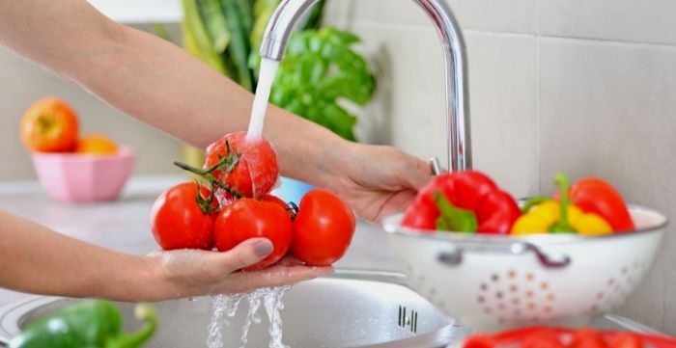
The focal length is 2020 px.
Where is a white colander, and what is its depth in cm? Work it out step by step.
Location: (526, 272)
Edge pixels: (408, 276), (648, 268)
Size in pixels = sqrt((648 - 408)^2 + (276 - 268)^2) = 240 px
Real size: about 18.0 cm
Depth = focal length * real size / size in pixels = 2020 * 18.0 / 240 = 151.5 cm
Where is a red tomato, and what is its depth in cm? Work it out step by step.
Location: (323, 228)
Edge pixels: (315, 265), (329, 192)
Size in pixels = sqrt((329 - 315)^2 + (265 - 192)^2) = 74 px
Real size: about 7.2 cm
Depth = focal length * real size / size in pixels = 2020 * 7.2 / 74 = 196.5 cm
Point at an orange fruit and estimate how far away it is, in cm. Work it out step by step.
Location: (49, 126)
Edge pixels: (18, 129), (78, 125)
Size in pixels = sqrt((78 - 18)^2 + (129 - 125)^2) = 60 px
Real size: about 8.7 cm
Depth = focal length * real size / size in pixels = 2020 * 8.7 / 60 = 292.9 cm
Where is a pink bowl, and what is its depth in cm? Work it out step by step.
Location: (84, 174)
Edge pixels: (38, 175), (130, 173)
Size in pixels = sqrt((130 - 38)^2 + (175 - 173)^2) = 92 px
Real size: about 13.5 cm
Depth = focal length * real size / size in pixels = 2020 * 13.5 / 92 = 296.4 cm
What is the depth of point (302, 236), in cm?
195.5
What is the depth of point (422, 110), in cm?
247.8
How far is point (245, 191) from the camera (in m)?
1.957
